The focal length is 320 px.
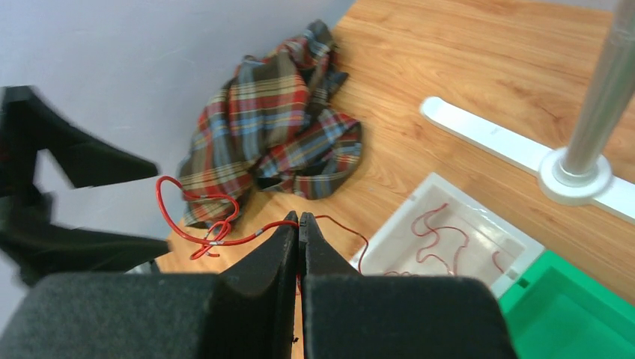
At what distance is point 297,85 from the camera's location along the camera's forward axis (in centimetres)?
45.7

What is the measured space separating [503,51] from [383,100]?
0.173 meters

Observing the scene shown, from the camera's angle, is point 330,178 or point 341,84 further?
point 341,84

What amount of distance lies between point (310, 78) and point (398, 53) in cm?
15.3

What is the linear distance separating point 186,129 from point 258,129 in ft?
0.673

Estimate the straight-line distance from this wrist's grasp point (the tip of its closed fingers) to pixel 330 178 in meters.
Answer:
0.303

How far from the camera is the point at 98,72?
1.542ft

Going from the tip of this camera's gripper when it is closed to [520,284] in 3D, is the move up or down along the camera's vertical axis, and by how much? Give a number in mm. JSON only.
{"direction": "down", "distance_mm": 69}

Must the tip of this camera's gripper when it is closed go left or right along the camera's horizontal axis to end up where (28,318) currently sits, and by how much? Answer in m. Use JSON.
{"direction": "left", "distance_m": 0.021}

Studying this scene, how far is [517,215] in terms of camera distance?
0.352 metres

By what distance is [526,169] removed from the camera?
1.162 ft

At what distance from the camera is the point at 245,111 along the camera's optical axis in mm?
476

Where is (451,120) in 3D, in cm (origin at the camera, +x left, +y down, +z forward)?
(-17.5, -7.3, 40.9)

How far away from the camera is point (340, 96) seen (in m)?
0.549

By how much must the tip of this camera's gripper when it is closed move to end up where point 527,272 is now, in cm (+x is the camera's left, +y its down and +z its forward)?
(-18.2, 5.9, 11.5)

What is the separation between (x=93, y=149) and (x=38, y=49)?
0.262m

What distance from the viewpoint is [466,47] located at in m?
0.464

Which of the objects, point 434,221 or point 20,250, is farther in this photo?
point 434,221

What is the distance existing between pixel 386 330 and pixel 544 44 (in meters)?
0.513

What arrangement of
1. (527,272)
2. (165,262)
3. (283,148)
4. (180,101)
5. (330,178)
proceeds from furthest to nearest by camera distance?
(165,262) > (180,101) > (283,148) > (330,178) > (527,272)

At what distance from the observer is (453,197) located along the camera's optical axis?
321 mm

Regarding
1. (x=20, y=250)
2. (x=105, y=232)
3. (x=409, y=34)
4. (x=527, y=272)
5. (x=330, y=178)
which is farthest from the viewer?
(x=409, y=34)

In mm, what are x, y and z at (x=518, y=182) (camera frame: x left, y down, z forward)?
(-233, 6, 364)

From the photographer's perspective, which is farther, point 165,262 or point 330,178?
point 165,262

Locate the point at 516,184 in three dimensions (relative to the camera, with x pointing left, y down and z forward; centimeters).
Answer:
(-23.1, 0.8, 36.5)

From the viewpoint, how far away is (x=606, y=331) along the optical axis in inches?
11.12

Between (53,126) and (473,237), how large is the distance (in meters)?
0.419
